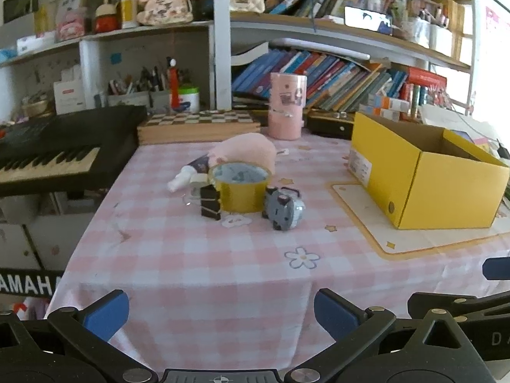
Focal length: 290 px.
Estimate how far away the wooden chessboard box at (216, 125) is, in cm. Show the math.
True size ≈ 28.5 cm
Edge pixels: (137, 129), (260, 124)
Apparent size = √((260 - 137)² + (129 - 124)²) = 123 px
Depth = focal length · true size / apparent size = 290 · 28.5 / 123 = 67.2 cm
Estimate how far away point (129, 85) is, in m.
0.824
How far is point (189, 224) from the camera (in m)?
0.368
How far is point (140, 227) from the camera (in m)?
0.362
